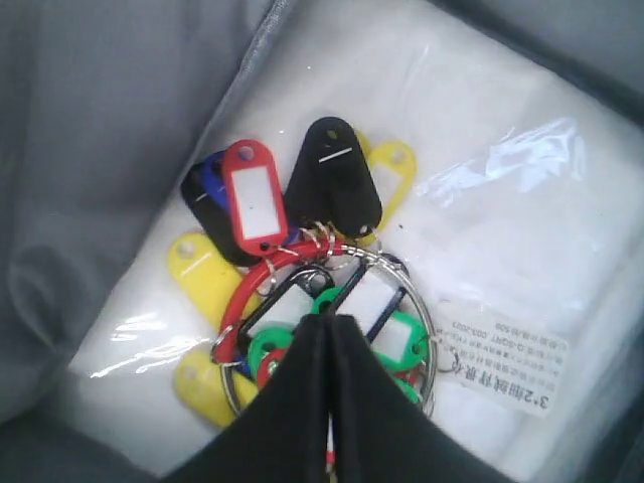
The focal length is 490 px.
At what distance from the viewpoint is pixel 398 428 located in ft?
0.235

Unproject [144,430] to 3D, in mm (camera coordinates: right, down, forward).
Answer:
(-68, 82, 195)

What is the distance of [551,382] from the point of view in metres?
0.204

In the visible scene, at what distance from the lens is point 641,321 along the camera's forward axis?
209 millimetres

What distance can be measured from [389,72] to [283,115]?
5.1 centimetres

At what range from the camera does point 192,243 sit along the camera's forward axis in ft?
0.658

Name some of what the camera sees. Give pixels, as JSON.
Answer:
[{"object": "clear plastic packet", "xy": [503, 200]}]

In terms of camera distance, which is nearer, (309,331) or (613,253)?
(309,331)

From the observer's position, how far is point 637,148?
0.712ft

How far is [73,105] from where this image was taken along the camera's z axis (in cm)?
17.3

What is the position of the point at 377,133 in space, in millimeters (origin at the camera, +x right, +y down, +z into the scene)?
(25, -37, 214)

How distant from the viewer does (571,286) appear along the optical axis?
21.1 centimetres

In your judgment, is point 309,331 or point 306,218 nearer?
point 309,331

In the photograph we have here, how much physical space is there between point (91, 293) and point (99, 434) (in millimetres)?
60

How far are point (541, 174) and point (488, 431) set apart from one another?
11.0cm

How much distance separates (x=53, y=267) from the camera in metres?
0.173

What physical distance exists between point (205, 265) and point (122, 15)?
0.314 ft
